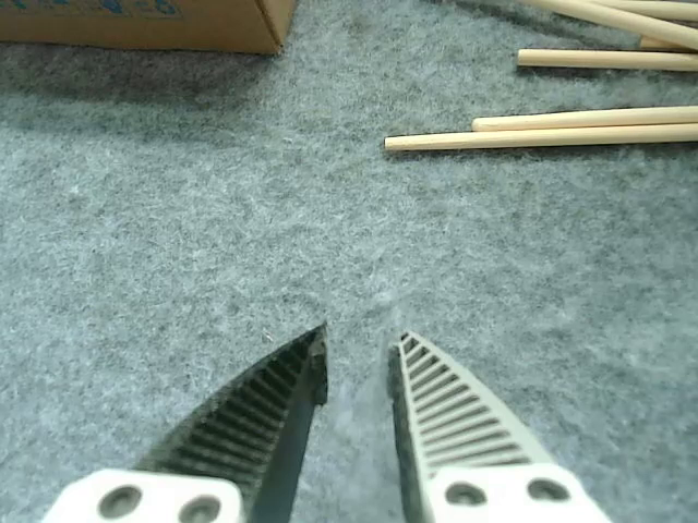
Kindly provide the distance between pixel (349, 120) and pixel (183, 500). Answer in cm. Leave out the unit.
14.4
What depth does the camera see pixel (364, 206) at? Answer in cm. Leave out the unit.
17.4
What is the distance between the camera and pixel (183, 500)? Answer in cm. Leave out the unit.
7.3
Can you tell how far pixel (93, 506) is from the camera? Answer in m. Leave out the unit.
0.072
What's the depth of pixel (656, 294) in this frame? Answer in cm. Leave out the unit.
15.0
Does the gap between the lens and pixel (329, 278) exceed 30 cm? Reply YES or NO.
NO
